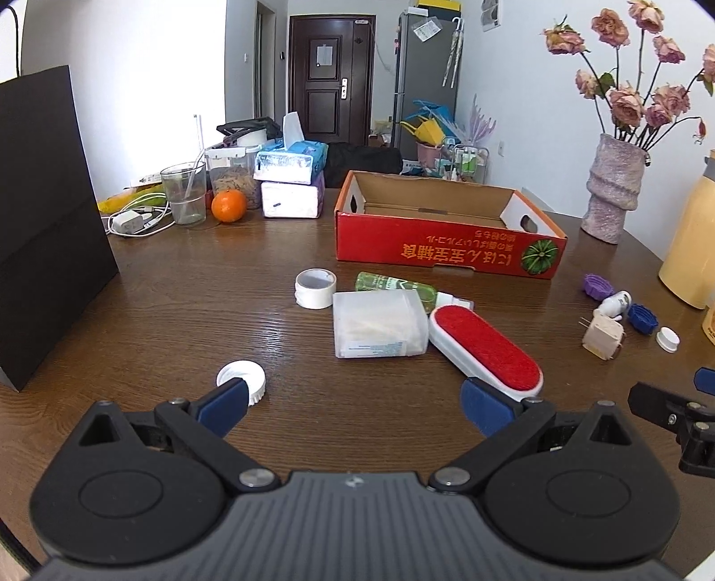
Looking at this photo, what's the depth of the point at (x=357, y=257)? 17.4 inches.
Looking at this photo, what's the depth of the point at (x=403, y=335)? 11.3 inches.
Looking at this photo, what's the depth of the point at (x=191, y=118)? 88.9 inches.
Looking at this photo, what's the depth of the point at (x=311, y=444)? 9.0 inches.
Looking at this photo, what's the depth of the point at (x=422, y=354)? 12.2 inches.
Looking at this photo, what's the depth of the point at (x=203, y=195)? 20.9 inches.
